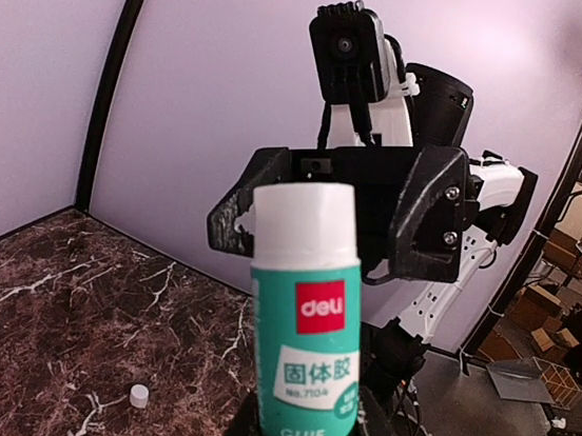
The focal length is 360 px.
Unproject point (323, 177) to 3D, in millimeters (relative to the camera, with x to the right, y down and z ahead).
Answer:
(19, -24, 211)

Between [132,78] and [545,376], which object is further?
[545,376]

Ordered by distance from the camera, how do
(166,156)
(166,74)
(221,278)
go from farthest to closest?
(221,278), (166,156), (166,74)

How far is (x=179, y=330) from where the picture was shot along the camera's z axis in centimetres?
56.3

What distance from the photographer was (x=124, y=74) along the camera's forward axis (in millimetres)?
725

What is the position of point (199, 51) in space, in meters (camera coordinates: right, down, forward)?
(-0.190, -0.344, 0.680)

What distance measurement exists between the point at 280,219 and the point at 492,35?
2.379 feet

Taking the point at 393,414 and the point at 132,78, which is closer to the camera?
the point at 393,414

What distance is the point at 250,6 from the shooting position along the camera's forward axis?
636mm

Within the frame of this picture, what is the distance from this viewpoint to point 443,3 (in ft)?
1.856

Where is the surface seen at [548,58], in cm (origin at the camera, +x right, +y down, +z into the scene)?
(51.7, -32.0, 55.0)

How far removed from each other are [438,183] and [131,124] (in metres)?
0.772

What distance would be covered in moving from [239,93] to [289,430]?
698 mm

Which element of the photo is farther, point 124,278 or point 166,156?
point 166,156

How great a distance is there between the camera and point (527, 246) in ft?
2.162

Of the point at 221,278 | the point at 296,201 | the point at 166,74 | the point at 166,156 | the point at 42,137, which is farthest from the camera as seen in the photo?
the point at 221,278

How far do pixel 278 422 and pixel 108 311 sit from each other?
56.1 cm

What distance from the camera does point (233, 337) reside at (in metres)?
0.600

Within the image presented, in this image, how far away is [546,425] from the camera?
593mm

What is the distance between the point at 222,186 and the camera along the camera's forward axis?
0.755 metres

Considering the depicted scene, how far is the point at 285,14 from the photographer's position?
2.065 feet

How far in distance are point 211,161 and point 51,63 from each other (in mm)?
395
